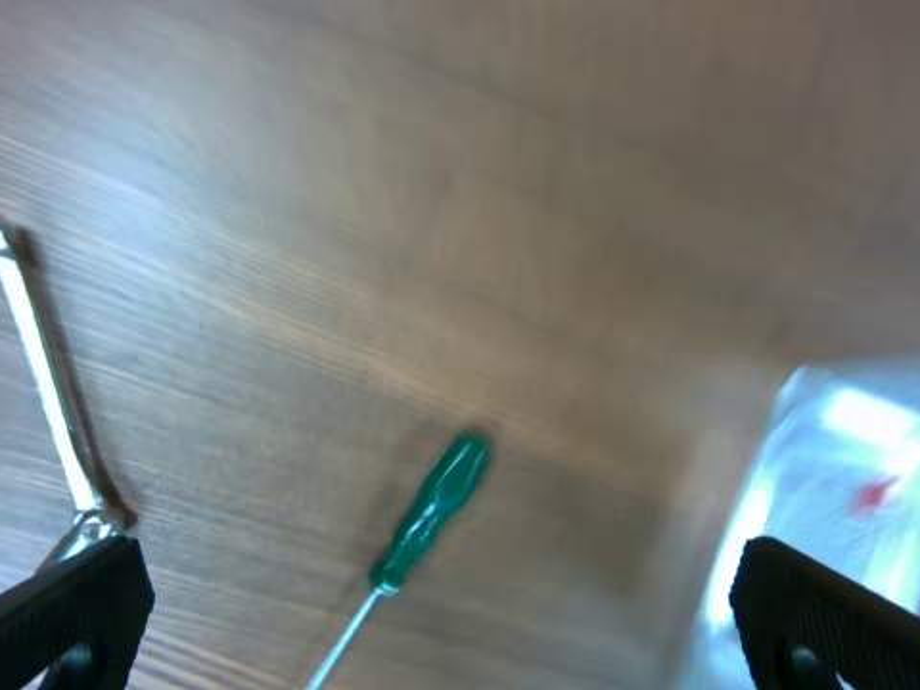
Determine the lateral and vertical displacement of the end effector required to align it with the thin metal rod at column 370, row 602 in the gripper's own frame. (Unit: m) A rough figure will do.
It's 0.03 m left and 0.14 m down in the gripper's frame.
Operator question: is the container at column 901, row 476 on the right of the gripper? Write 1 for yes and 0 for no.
1
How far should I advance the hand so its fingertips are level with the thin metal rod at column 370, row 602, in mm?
That'd be 113 mm.
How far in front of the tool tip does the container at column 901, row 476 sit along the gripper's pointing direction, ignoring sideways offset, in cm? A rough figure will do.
17 cm ahead.
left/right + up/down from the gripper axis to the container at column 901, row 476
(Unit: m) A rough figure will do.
The alignment correction needed for the container at column 901, row 476 in the tool frame is 0.22 m right and 0.12 m down.
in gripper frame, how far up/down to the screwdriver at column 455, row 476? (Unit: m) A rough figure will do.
In the end effector's frame, the vertical correction needed to align with the screwdriver at column 455, row 476 is 0.09 m down.
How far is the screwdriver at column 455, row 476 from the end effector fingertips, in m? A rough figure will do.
Close to 0.16 m.
